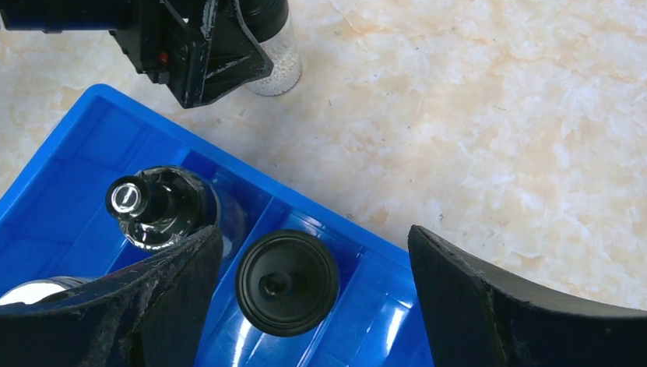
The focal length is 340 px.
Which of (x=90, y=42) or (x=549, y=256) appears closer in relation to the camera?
(x=549, y=256)

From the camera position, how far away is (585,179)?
1.036 ft

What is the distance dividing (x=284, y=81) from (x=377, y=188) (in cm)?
14.0

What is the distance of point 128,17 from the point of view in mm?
185

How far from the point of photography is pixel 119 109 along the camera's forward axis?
285mm

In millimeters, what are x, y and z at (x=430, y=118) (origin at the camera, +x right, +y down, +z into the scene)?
(108, -65, 338)

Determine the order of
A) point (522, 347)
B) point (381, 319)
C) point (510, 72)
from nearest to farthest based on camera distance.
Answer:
point (522, 347)
point (381, 319)
point (510, 72)

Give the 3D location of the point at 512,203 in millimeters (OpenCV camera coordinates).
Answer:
(178, 19, 314)

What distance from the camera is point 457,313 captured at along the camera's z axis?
0.097 m

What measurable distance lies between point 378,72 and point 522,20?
16.9 cm

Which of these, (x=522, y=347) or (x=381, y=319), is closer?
(x=522, y=347)

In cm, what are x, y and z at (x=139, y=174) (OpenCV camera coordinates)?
(-11.8, -0.5, 21.5)

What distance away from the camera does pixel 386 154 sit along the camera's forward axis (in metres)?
0.332

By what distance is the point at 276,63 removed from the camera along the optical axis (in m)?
0.308

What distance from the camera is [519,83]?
342 mm

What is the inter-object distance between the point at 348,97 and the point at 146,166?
215 mm

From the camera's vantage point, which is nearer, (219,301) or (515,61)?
(219,301)

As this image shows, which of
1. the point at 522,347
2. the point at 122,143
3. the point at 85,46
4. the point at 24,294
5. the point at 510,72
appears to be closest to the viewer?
the point at 522,347

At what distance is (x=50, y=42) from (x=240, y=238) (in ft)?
1.091

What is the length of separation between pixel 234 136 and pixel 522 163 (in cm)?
28.4

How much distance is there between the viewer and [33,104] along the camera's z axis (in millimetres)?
365

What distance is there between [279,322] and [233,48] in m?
0.175

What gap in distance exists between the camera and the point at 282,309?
19.0cm
